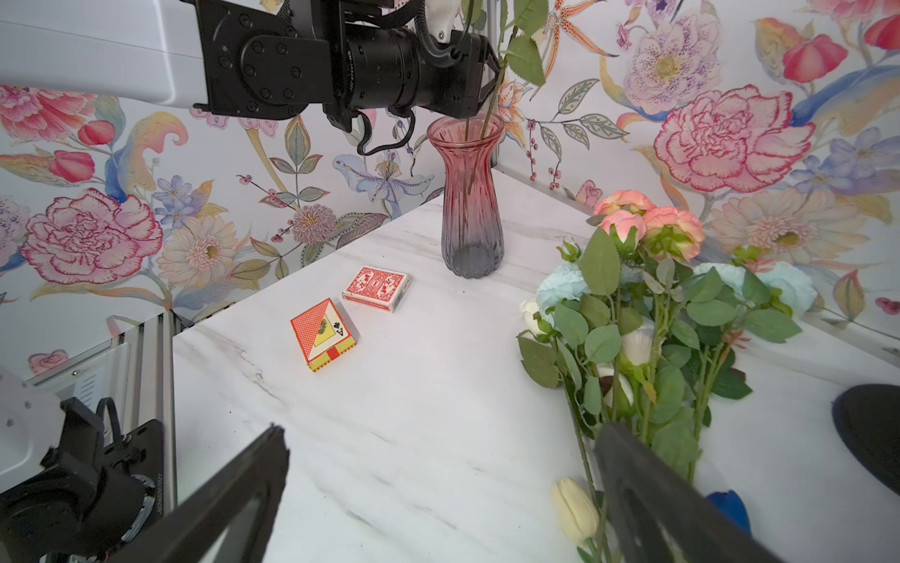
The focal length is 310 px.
**Question:** Advance the TCP 640 millimeters along its approach direction: would it remain short of the vase at x=469, y=205? (Y/N)
**Answer:** N

**Question:** Which side of the fingers is the vase at x=469, y=205 on, and how far over?
**Answer:** 38 millimeters to the right

